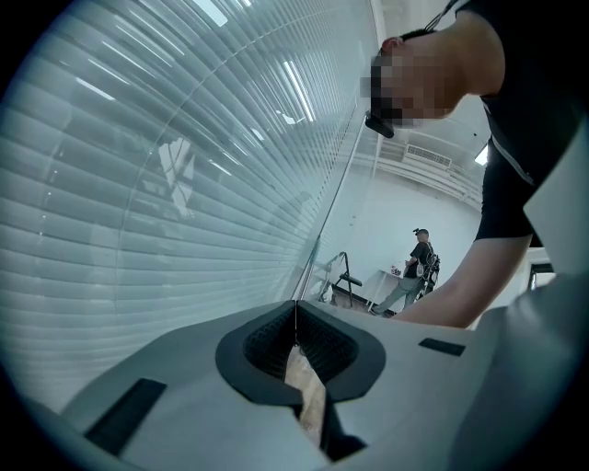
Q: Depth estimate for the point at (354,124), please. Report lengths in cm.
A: Maybe 50 centimeters.
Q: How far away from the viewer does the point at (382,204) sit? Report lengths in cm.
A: Its depth is about 253 centimeters.
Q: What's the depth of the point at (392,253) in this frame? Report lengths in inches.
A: Approximately 94 inches.
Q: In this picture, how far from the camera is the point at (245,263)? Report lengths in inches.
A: About 11 inches.
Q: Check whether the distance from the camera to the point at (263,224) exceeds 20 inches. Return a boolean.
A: False
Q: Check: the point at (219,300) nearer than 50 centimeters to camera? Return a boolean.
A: True
